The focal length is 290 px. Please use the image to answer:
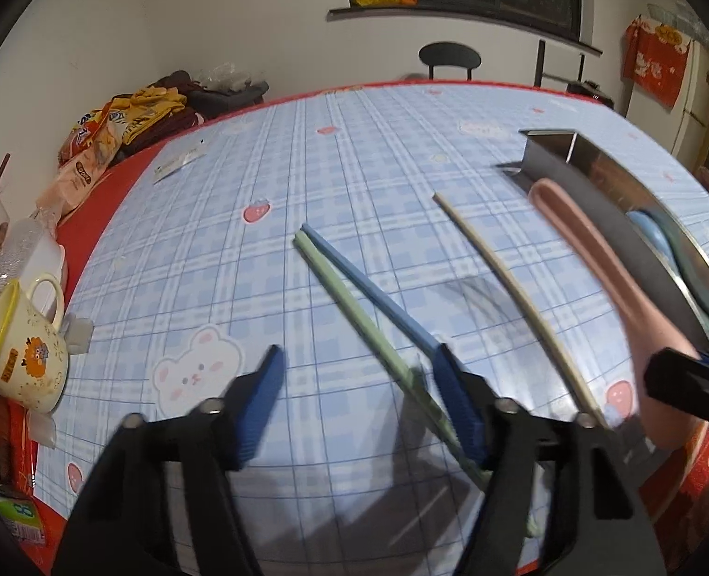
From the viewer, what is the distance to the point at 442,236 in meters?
0.183

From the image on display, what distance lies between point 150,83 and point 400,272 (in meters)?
1.294

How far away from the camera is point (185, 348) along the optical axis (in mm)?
153

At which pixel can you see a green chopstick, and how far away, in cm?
(354,306), 15.7 cm

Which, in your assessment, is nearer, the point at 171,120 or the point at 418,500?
the point at 418,500

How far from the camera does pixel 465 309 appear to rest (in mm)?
149

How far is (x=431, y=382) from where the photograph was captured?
0.421 ft

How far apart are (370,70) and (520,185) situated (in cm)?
111.3

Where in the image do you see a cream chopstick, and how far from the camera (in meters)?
(507, 279), 0.154 meters

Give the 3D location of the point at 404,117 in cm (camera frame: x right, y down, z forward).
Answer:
(6.4, -21.7, 31.6)

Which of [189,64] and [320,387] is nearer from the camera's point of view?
[320,387]

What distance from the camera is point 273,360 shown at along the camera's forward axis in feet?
0.356

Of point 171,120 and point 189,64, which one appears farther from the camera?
point 189,64

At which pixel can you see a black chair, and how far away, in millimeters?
[447,60], 794 millimeters

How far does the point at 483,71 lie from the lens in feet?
3.158

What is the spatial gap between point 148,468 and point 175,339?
127 millimetres

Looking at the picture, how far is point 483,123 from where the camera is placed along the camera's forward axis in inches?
11.58

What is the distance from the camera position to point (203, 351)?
0.495ft

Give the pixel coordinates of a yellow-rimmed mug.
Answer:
(26, 343)

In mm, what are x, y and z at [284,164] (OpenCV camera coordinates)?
(-72, -125, 268)

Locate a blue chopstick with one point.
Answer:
(373, 292)

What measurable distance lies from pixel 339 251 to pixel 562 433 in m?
0.158
